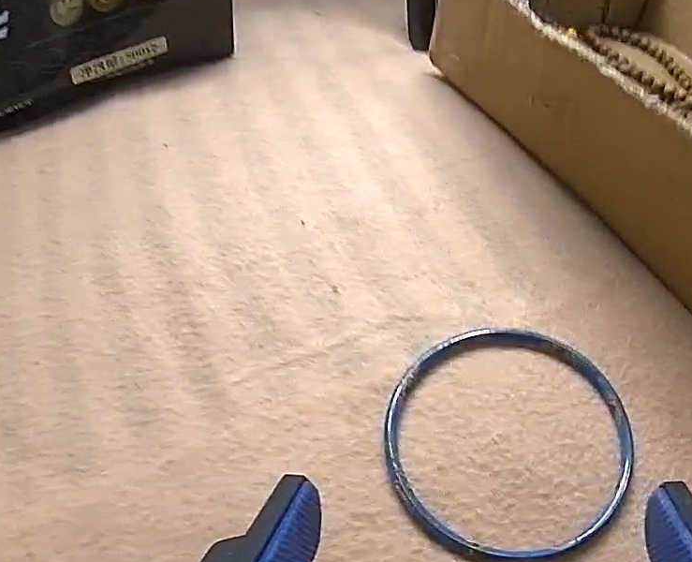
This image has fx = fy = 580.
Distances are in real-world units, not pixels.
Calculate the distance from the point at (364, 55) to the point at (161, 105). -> ~0.10 m
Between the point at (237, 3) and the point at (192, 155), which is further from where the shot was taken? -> the point at (237, 3)
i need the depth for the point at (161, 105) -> ~0.24 m
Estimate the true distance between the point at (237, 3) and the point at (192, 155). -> ~0.14 m
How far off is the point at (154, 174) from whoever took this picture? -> ~0.22 m
